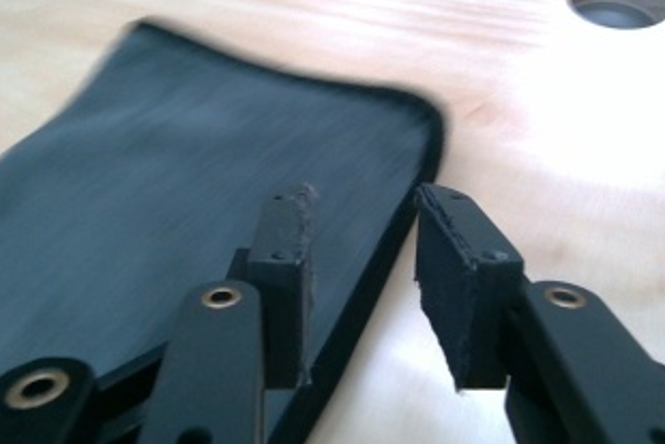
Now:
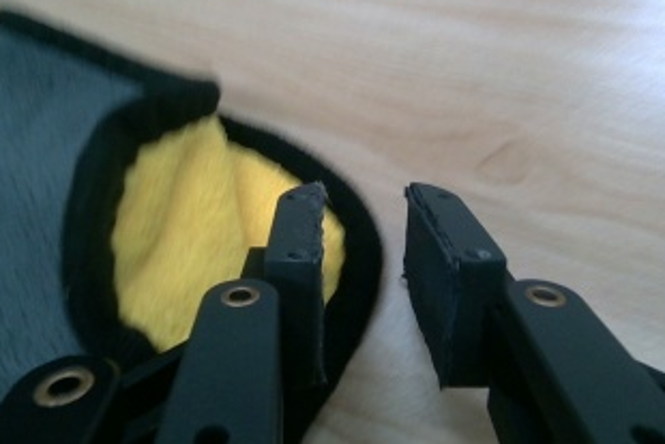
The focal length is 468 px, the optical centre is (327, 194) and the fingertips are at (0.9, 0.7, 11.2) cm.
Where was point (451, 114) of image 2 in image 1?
[447, 91]
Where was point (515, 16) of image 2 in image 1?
[481, 37]
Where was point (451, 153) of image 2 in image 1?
[449, 111]
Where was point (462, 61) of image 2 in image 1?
[451, 62]
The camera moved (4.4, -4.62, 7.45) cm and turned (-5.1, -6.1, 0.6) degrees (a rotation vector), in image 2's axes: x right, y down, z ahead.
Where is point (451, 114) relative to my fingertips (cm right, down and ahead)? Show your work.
Same point in image 1: (447, 91)
Lens distortion: small
Without the rotation = (447, 91) rotated by (5.1, 6.1, -0.6) degrees = (504, 40)
Parallax in y = 40 − 114 = -74 px
Pixels from centre = 40 − 194 = -154 px
Depth = (focal length × move down − pixels from centre × move ahead) ÷ parallax = (468 × (-4.62) − (-154) × 7.45) ÷ (-74) = (-2162.16 − (-1147.3)) ÷ (-74) = -1014.86 ÷ (-74) = 13.7 cm
Right of the camera = (x − centre x) × depth ÷ focal length = (451 − 327) × 13.7 ÷ 468 = 3.6 cm
Down from the camera = (y − centre y) × depth ÷ focal length = (114 − 194) × 13.7 ÷ 468 = -2.3 cm
From the fingertips = (right, down, depth) − fingertips = (3.6, -2.3, 13.7) − (0.9, 0.7, 11.2) = (2.7, -3.0, 2.5) cm
Between the fingers? no
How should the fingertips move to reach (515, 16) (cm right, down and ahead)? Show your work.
Same point in image 1: (481, 37)
Lens distortion: small
Without the rotation = (481, 37) rotated by (5.1, 6.1, -0.6) degrees = (543, -21)
Parallax in y = -21 − 16 = -37 px
Pixels from centre = -21 − 194 = -215 px
Depth = (focal length × move down − pixels from centre × move ahead) ÷ parallax = (468 × (-4.62) − (-215) × 7.45) ÷ (-37) = (-2162.16 − (-1601.75)) ÷ (-37) = -560.41 ÷ (-37) = 15.1 cm
Right of the camera = (x − centre x) × depth ÷ focal length = (515 − 327) × 15.1 ÷ 468 = 6.1 cm
Down from the camera = (y − centre y) × depth ÷ focal length = (16 − 194) × 15.1 ÷ 468 = -5.7 cm
From the fingertips = (right, down, depth) − fingertips = (6.1, -5.7, 15.1) − (0.9, 0.7, 11.2) = (5.2, -6.4, 3.9) cm
Between the fingers? no
